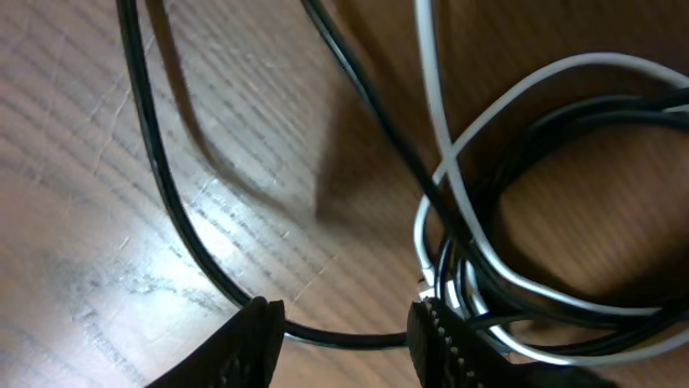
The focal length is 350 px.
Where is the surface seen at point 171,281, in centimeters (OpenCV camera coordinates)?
(-6.6, 3.3, 13.2)

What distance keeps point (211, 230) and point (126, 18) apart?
68mm

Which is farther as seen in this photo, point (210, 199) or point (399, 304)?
point (399, 304)

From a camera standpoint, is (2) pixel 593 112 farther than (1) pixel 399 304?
No

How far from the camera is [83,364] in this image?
14.8cm

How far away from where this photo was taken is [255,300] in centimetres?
8.9

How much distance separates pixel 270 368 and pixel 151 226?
0.066 m

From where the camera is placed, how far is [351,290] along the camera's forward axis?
0.444 feet

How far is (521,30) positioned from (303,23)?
0.062 m

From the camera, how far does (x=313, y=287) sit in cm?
13.4

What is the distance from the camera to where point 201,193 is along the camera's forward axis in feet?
0.384

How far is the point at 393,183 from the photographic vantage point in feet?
0.386

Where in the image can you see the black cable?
[155, 161]

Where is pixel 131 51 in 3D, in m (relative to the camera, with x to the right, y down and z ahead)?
(-0.060, -0.040, 0.097)

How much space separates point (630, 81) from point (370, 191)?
0.086 m

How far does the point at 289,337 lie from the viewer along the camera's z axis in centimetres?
14.2

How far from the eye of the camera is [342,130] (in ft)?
0.360

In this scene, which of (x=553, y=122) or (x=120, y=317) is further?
(x=120, y=317)
